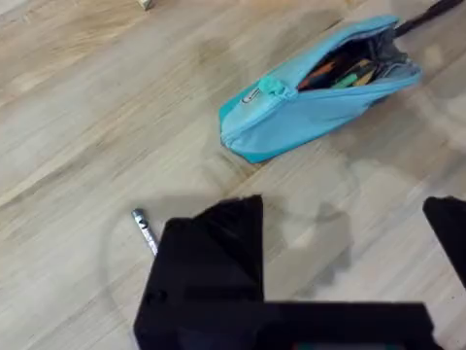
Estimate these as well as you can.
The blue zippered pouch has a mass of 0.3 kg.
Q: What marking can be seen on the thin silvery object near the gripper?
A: It has dark markings on its pale, silvery surface.
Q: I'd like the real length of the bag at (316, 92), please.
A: 0.233 m
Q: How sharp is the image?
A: Somewhat blurry and grainy
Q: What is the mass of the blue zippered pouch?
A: 0.3 kg
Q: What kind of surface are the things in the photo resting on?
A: They are resting on a pale surface with a wood-grain look.
